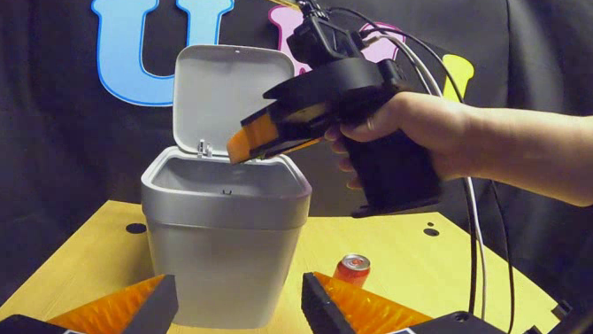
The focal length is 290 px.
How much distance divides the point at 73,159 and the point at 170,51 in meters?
0.429

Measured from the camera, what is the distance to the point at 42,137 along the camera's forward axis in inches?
20.73

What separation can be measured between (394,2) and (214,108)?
1.899ft

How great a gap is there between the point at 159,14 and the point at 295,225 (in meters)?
0.562

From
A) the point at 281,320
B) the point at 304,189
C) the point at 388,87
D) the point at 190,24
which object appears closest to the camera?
the point at 388,87

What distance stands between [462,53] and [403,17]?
256 mm

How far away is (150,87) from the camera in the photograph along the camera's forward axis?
550mm

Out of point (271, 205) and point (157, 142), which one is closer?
point (271, 205)

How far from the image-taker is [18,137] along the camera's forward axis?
48.3 centimetres

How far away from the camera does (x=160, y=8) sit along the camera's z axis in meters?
0.474

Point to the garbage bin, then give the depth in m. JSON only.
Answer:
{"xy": [224, 236], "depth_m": 0.321}

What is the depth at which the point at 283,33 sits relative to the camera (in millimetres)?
572

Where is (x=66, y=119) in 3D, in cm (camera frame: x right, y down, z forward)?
(-57.4, -13.0, 53.0)

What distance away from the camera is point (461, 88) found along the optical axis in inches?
29.76

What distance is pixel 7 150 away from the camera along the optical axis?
468 millimetres

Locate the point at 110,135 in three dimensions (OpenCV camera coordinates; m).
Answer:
(-0.459, -0.085, 0.586)

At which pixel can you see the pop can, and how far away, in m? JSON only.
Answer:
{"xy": [353, 268], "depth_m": 0.476}

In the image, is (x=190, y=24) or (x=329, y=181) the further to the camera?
(x=329, y=181)

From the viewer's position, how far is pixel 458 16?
0.653 meters
